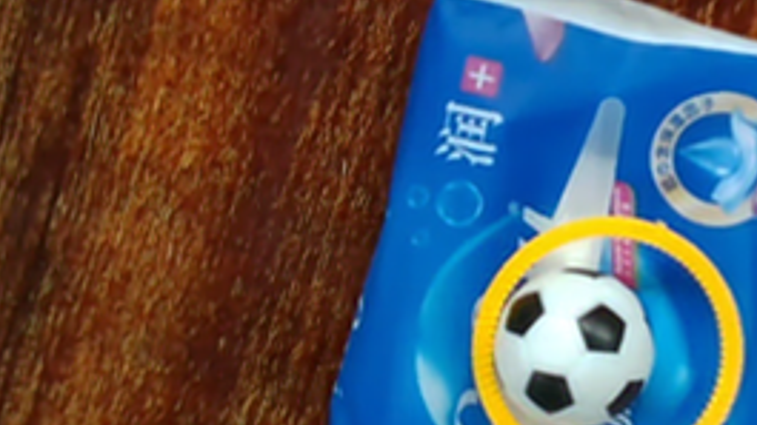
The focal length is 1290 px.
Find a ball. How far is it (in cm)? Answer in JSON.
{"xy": [575, 338], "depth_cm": 27.0}
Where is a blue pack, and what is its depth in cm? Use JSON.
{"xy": [592, 109], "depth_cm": 28.7}
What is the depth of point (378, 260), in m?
0.288
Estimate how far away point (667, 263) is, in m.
0.289
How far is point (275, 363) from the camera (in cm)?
33.3
